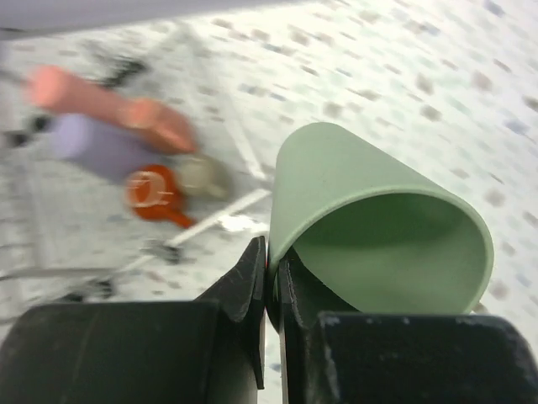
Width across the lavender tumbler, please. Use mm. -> 69 mm
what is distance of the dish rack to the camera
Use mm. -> 583 mm
